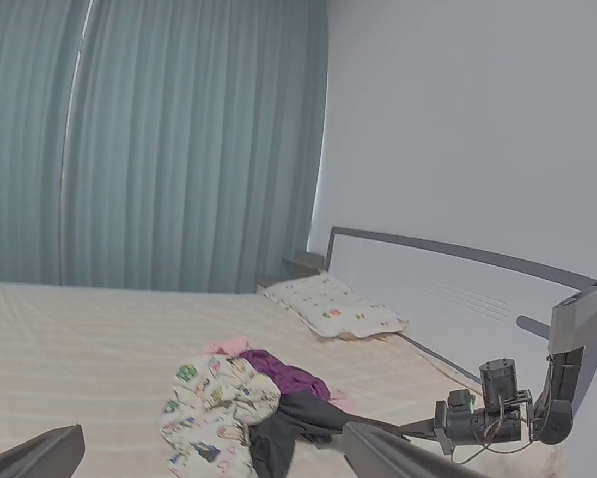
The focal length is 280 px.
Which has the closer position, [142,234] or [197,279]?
[142,234]

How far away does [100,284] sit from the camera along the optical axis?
4.829ft

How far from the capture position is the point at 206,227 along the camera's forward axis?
178.9 centimetres

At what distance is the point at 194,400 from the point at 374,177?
56.76 inches

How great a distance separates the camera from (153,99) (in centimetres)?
155.3

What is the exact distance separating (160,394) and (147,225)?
1317 millimetres

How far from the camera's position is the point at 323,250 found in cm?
195.3

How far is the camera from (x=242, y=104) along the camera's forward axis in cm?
183.1

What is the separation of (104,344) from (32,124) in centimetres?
154.8

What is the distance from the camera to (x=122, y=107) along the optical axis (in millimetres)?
1463

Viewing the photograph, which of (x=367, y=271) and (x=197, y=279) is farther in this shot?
(x=197, y=279)

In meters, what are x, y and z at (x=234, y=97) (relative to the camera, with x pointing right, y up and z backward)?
(-0.374, 0.949, -1.801)

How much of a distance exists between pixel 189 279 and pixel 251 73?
1.474 metres

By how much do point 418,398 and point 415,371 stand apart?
0.198m

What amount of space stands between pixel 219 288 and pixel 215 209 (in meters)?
0.540

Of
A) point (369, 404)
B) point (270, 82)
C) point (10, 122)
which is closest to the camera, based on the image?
point (369, 404)

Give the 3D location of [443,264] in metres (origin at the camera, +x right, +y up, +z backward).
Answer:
(0.596, -0.084, -1.154)

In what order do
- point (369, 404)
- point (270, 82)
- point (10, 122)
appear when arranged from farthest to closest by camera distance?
point (270, 82) → point (10, 122) → point (369, 404)

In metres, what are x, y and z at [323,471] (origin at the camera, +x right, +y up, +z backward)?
(0.076, -0.419, -0.430)

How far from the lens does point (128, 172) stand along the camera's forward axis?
1.521m

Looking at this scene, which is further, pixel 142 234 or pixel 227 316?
pixel 142 234

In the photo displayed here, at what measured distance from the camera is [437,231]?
1220 millimetres

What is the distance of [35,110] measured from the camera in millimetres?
1193
